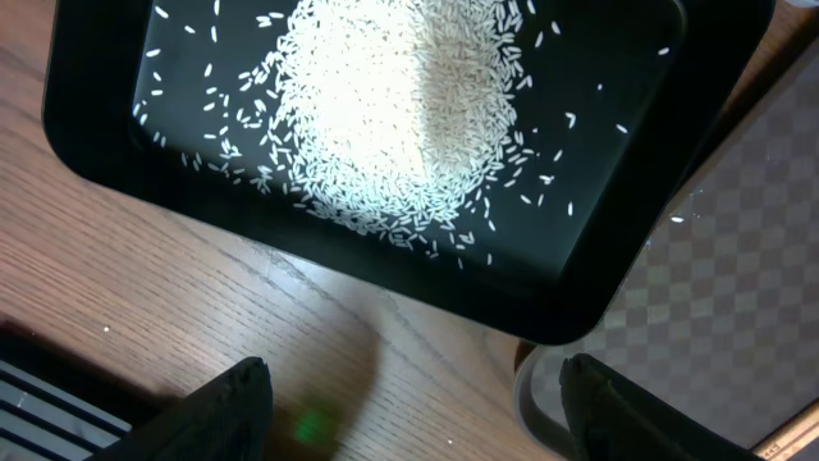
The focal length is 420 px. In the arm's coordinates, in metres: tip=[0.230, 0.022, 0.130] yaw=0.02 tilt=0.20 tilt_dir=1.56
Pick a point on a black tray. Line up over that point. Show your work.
Black tray: at (539, 295)
Where the gripper would land: (409, 228)
Offset right in the picture ≈ 0.074 m
Offset up in the picture ≈ -0.037 m
Picture right, in the arm's axes = (cos(yaw), sin(yaw)) = (cos(0.02), sin(0.02)) = (1.000, 0.020)
Picture up, in the arm's axes = (-sin(yaw), cos(yaw)) = (-0.020, 1.000)
Move = offset right × picture right + offset up × picture up = 0.074 × (1.000, 0.020) + (-0.037) × (-0.020, 1.000) = (0.075, -0.036) m
Target = tip + move = (0.230, 0.022) + (0.075, -0.036) = (0.305, -0.014) m
Distance to move = √(0.075² + (-0.036)²) = 0.083 m
Lined up before moving (within 0.02 m)? 0.083 ≥ 0.02, so no
